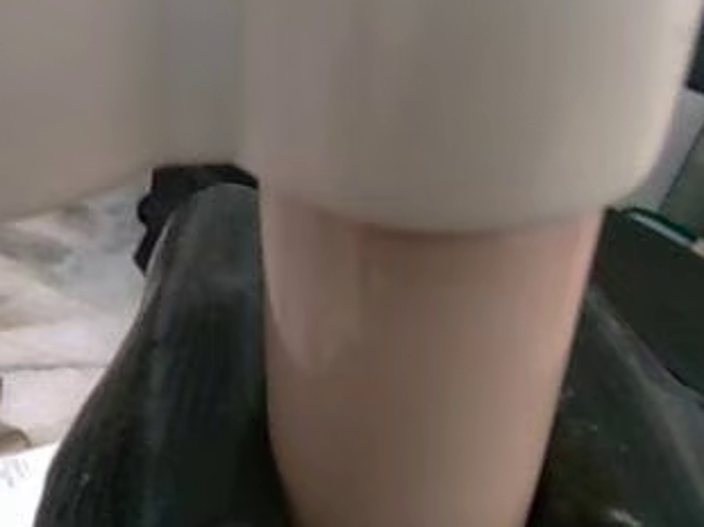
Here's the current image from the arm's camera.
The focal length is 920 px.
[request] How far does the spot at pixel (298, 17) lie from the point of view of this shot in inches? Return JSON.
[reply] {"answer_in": 2.4}
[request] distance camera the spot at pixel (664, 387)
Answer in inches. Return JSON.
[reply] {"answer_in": 2.9}
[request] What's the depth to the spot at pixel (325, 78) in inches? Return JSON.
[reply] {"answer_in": 2.4}
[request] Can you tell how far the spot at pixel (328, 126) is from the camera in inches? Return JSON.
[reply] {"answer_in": 2.5}
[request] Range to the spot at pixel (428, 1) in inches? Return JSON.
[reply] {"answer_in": 2.3}
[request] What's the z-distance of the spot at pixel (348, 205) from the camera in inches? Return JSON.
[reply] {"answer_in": 2.5}
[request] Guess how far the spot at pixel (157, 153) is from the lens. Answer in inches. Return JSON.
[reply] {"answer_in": 2.7}
